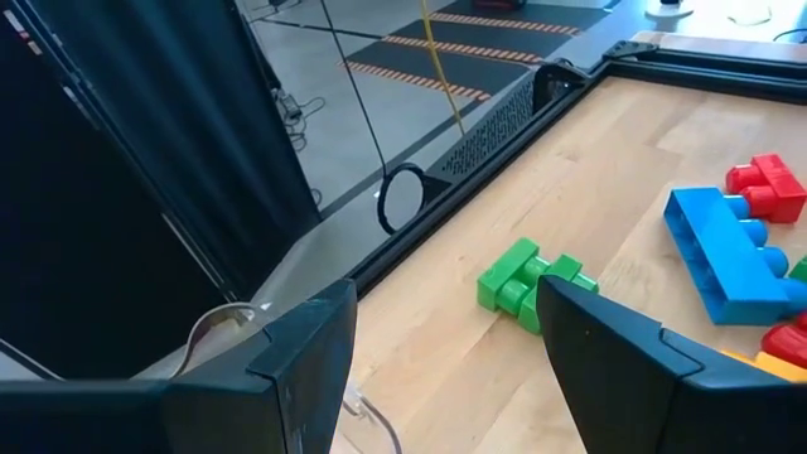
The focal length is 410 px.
How much does the wrist need to advance for the fingertips to be even with the green block at (523, 280)? Answer in cm.
=> 21.3 cm.
Looking down from my wrist, is the green block at (523, 280) off to my left? Reply YES or NO.
=> NO
